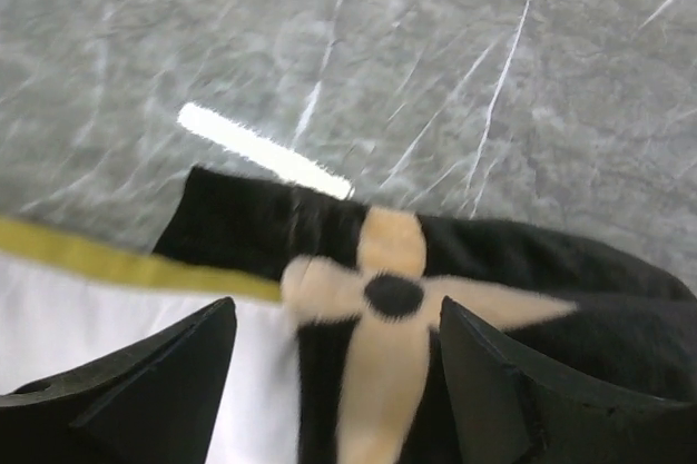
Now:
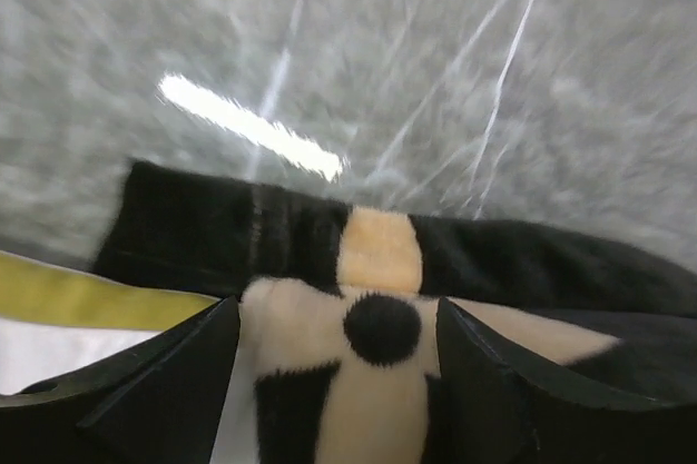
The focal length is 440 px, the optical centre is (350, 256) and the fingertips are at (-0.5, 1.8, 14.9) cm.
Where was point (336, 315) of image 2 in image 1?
[357, 284]
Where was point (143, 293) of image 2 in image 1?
[202, 268]
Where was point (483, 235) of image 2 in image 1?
[476, 231]
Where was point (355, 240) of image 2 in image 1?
[372, 232]
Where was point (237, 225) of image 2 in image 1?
[278, 218]
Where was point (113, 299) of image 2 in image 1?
[179, 273]
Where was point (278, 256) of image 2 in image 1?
[312, 242]
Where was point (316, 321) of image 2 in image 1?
[342, 289]
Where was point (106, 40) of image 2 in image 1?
[174, 72]
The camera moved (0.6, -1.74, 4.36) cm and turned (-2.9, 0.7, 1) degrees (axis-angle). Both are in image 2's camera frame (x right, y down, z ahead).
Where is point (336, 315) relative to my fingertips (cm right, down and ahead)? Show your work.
In image 1: (357, 284)
Lens distortion: small
With the camera's turn undone = (357, 284) rotated by (2.9, -0.7, -1) degrees = (352, 262)
Disparity in y = 262 - 315 = -53 px
Pixels from centre = 262 - 256 = 6 px
Depth = (focal length * move down - pixels from centre * move ahead) / disparity = (440 * (-1.74) - 6 * 4.36) / (-53) = (-765.6 - 26.16) / (-53) = -791.76 / (-53) = 14.9 cm
Right of the camera = (x - centre x) * depth / focal length = (336 - 350) * 14.9 / 440 = -0.5 cm
Down from the camera = (y - centre y) * depth / focal length = (315 - 256) * 14.9 / 440 = 2.0 cm
From the fingertips = (right, down, depth) - fingertips = (-0.5, 2.0, 14.9) - (-0.5, 1.8, 14.9) = (0.0, 0.2, 0.0) cm
Between the fingers? yes
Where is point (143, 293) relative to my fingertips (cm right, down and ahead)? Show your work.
In image 1: (202, 268)
Lens distortion: small
With the camera's turn undone = (202, 268) rotated by (2.9, -0.7, -1) degrees = (196, 248)
Disparity in x = 196 - 143 = 53 px
Pixels from centre = 196 - 350 = -154 px
Depth = (focal length * move right - pixels from centre * move ahead) / disparity = (440 * 0.6 - (-154) * 4.36) / 53 = (264 - (-671.44)) / 53 = 935.44 / 53 = 17.6 cm
Right of the camera = (x - centre x) * depth / focal length = (143 - 350) * 17.6 / 440 = -8.3 cm
Down from the camera = (y - centre y) * depth / focal length = (293 - 256) * 17.6 / 440 = 1.5 cm
From the fingertips = (right, down, depth) - fingertips = (-8.3, 1.5, 17.6) - (-0.5, 1.8, 14.9) = (-7.8, -0.3, 2.7) cm
Between the fingers? no
